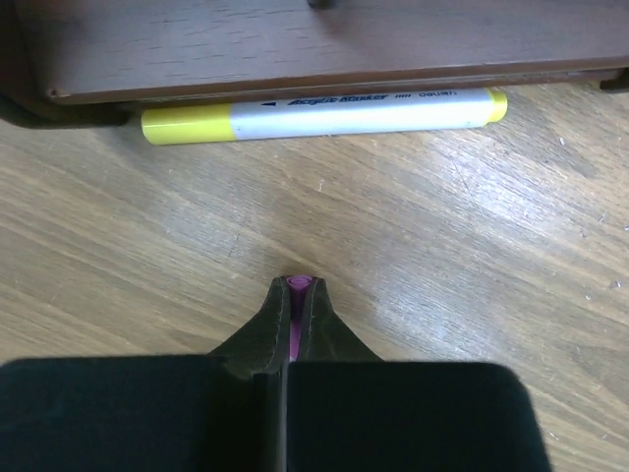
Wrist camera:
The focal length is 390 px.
What's the depth of the surface at x=583, y=440 in this frame?
Answer:
17.1 cm
Estimate how far from the lens the surface at x=49, y=161 is.
Answer:
14.2 cm
Would you say the surface at x=378, y=276 lies more than 40 cm from where the camera is? (yes/no)
Answer:
No
The surface at x=231, y=134 or the surface at x=44, y=17: which one is nearer the camera?
Answer:
The surface at x=44, y=17
How far is the surface at x=564, y=451 from where the picture was taken?
Answer:
17.3 cm
How far is the surface at x=49, y=161 away from the surface at x=564, y=451?
Answer:
24.8 cm
The surface at x=44, y=17 is how far from the surface at x=583, y=440?
Answer:
24.6 cm
The surface at x=609, y=306 — depth?
Answer:
15.5 cm
